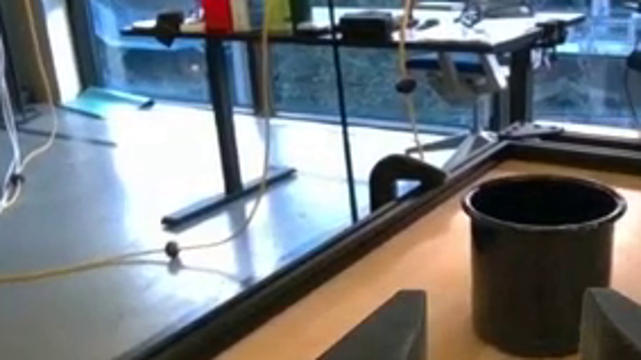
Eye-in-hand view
width (the black mug)	8.4 centimetres
the black mug observed depth	43.1 centimetres
